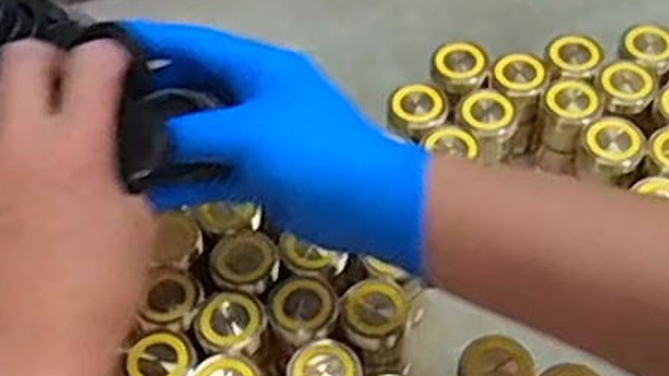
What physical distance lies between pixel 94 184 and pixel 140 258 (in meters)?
0.040

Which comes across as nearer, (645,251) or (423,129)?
(645,251)

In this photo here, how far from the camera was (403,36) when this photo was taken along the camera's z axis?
696 millimetres

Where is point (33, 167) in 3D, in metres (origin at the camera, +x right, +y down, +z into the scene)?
(-0.120, -0.008, 0.361)

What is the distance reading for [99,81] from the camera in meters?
0.388

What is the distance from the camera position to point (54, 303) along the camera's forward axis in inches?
14.08

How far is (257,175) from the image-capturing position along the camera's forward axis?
1.357ft

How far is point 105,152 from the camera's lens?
1.244 ft

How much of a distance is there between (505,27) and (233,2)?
216 mm

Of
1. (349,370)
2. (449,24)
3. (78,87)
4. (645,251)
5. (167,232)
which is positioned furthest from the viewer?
(449,24)

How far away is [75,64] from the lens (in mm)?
389

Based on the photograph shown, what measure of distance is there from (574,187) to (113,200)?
0.623 feet

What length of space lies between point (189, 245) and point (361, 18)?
0.266m

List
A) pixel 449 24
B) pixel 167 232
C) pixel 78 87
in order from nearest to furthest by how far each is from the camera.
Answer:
1. pixel 78 87
2. pixel 167 232
3. pixel 449 24

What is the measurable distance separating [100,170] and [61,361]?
81 mm

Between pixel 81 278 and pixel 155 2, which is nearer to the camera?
pixel 81 278

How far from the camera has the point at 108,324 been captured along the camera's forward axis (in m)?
0.376

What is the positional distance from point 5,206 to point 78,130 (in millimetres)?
42

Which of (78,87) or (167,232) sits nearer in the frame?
(78,87)

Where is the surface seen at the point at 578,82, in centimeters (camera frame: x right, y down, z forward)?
(15.7, -6.7, 57.8)

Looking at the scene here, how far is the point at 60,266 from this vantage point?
0.361 meters

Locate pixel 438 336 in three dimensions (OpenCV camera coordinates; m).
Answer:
(0.063, 0.089, 0.536)

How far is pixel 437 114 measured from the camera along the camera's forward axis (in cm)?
57.0
